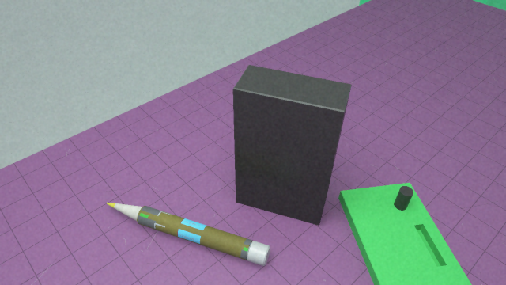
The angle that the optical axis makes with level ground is 43°.
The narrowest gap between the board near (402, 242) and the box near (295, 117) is 1.1 cm.
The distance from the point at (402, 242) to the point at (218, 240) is 14.8 cm.
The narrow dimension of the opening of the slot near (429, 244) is 0.8 cm.
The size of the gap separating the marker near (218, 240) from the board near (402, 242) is 7.4 cm.
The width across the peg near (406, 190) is 1.1 cm.
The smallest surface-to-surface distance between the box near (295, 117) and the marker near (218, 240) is 3.8 cm.
